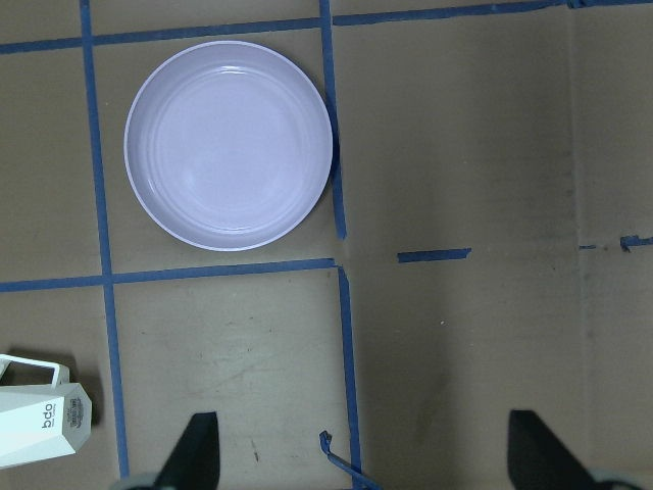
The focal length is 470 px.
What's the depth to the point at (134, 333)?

485 millimetres

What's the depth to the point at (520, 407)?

484 millimetres

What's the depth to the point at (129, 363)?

486 millimetres

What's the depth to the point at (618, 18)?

468 millimetres

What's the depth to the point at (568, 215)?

476 millimetres

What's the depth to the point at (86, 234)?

481 millimetres

